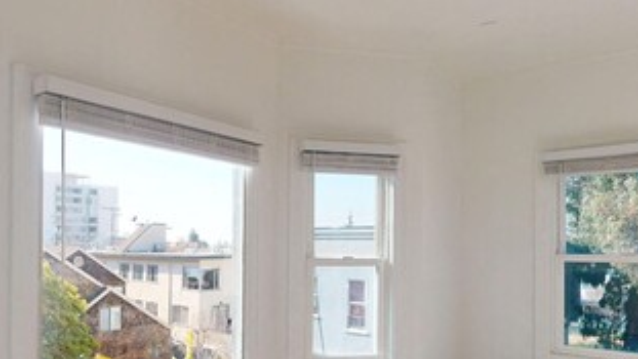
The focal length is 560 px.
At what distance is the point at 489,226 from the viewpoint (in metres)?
4.12

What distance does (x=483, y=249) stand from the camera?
4128 millimetres

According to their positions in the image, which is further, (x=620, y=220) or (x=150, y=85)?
(x=620, y=220)

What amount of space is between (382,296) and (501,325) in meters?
1.05

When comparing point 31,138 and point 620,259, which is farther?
point 620,259

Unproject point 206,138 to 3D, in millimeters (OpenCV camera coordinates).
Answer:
(-564, -192, 2780)

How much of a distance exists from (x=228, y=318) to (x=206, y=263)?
357mm

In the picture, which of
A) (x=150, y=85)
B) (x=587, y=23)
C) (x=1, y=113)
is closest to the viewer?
(x=1, y=113)

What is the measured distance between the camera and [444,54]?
3719 mm

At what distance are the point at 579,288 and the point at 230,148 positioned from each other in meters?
2.53

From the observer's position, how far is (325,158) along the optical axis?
3391 millimetres

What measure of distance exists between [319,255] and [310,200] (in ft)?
1.13

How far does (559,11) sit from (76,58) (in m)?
2.40

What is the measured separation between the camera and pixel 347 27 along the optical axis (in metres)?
3.27

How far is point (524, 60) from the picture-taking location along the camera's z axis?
3.90m

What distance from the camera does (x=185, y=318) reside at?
2.73 metres

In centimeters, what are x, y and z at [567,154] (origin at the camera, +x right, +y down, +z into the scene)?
(159, -14, 379)

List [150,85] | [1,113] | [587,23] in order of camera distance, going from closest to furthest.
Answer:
1. [1,113]
2. [150,85]
3. [587,23]

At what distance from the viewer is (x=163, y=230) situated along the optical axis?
8.65 ft

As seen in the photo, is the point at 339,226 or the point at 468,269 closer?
the point at 339,226

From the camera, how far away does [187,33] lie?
2837mm

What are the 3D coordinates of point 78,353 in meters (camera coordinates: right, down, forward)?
(-0.99, 0.72, 2.18)

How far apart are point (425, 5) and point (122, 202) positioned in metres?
1.80
